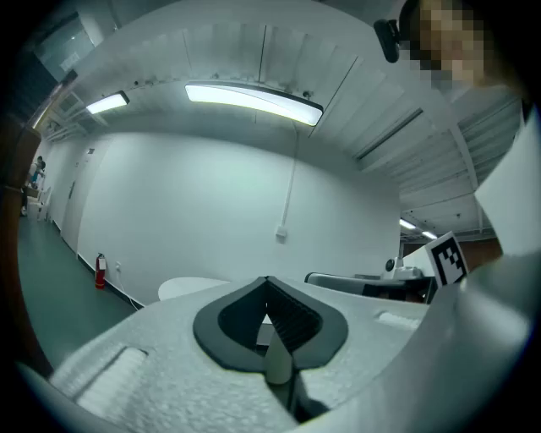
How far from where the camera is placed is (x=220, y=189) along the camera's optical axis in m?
1.16

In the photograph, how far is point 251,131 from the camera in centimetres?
137.0

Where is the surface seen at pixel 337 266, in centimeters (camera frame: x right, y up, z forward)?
(67.0, -52.2, 117.6)

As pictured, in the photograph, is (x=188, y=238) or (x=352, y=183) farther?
(x=352, y=183)

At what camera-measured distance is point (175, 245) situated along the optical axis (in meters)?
0.98

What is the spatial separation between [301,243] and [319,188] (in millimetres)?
640

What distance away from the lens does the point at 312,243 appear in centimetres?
118.6

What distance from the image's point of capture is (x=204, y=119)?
135.8 centimetres

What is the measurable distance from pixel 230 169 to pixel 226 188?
209mm

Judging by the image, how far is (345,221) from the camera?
129.8cm

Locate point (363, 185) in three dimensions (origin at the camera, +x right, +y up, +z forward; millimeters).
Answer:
(1213, 403, 1459)

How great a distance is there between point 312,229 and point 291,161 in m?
0.78

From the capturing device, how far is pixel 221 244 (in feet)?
3.47

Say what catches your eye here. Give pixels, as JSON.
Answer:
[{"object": "tube light", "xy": [254, 95]}, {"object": "white table", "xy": [191, 287]}]

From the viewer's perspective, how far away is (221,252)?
104.2 cm

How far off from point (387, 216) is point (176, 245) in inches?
99.78
